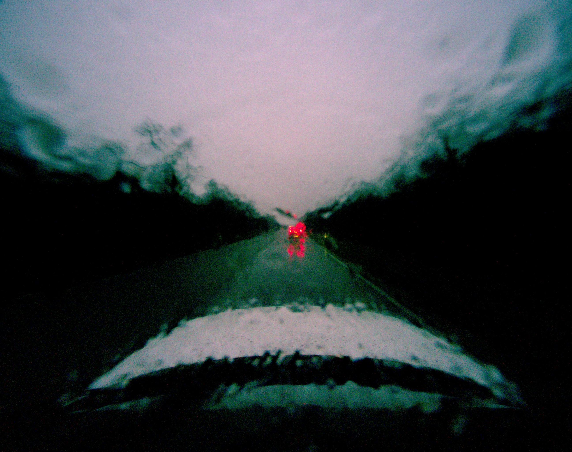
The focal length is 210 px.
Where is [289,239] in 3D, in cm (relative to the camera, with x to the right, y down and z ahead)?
(-8, 160, 2300)

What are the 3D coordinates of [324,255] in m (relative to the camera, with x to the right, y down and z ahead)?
(3.03, 2.68, 18.72)

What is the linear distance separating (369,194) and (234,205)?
25218mm

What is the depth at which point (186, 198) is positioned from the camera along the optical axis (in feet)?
75.0

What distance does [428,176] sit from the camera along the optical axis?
12387mm

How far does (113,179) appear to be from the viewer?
13.6 meters

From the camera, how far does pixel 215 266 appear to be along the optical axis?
27.2ft

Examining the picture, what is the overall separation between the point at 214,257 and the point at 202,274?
3968 mm

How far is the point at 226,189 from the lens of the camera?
1418 inches

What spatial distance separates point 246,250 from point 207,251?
7.86ft

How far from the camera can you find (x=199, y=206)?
88.5 ft

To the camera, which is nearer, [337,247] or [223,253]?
[223,253]

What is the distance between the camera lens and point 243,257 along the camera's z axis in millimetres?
10743

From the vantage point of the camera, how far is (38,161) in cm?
910

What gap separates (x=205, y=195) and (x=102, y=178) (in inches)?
657

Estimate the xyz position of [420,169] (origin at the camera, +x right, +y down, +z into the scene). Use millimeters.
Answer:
(7525, -3124, 12340)

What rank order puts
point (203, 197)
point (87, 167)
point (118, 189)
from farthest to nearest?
point (203, 197) → point (118, 189) → point (87, 167)

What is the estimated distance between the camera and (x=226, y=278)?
661cm

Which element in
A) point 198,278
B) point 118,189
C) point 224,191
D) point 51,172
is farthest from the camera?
point 224,191

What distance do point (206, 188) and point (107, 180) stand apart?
2261cm

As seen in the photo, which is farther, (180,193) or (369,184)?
(180,193)

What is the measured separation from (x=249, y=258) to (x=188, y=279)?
4105mm

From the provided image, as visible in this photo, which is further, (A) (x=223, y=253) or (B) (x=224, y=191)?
(B) (x=224, y=191)
